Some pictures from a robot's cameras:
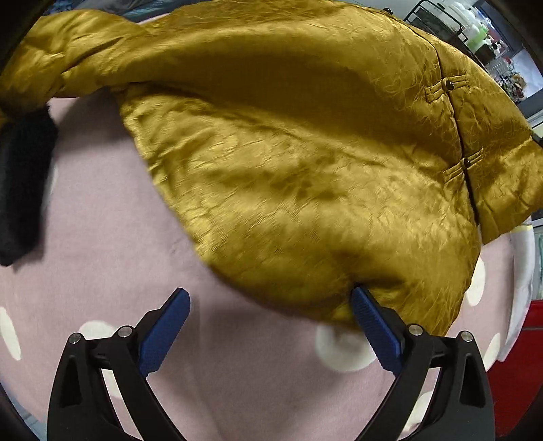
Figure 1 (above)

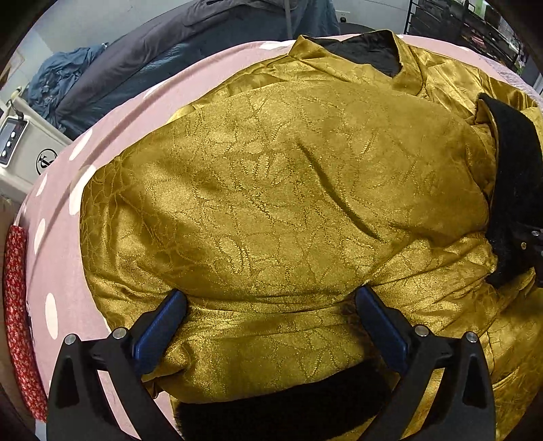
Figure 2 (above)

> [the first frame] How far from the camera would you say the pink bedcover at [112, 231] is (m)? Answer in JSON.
{"answer_m": 0.105}
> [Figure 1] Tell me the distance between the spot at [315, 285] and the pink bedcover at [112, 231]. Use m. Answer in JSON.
{"answer_m": 0.128}
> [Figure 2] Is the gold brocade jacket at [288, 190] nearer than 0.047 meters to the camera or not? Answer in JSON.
{"answer": false}
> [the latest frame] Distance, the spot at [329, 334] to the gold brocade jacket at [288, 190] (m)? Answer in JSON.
{"answer_m": 0.075}
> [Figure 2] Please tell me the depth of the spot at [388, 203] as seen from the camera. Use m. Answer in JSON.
{"answer_m": 0.091}
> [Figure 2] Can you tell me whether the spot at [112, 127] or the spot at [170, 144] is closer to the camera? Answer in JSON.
{"answer": "spot at [170, 144]"}
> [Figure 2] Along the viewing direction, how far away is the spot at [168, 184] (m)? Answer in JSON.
{"answer_m": 0.096}
